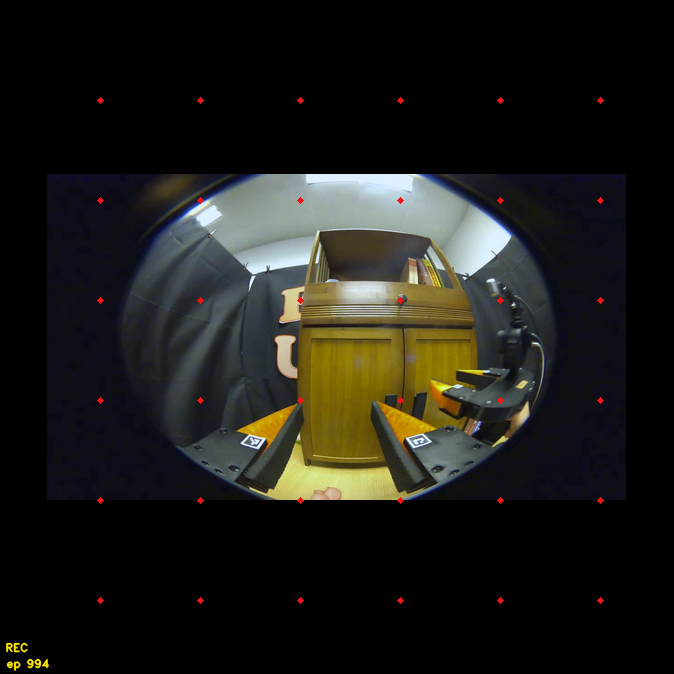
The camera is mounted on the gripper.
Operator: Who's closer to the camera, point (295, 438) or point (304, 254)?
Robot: point (295, 438)
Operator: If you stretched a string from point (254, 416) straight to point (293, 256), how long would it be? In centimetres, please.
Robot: 214.0
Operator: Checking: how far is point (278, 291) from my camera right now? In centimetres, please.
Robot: 100.3
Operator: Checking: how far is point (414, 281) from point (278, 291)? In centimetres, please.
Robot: 92.9
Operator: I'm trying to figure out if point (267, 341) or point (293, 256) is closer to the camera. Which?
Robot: point (267, 341)
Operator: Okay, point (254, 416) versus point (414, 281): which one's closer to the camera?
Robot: point (414, 281)
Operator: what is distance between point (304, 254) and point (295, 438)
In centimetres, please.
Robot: 214.5
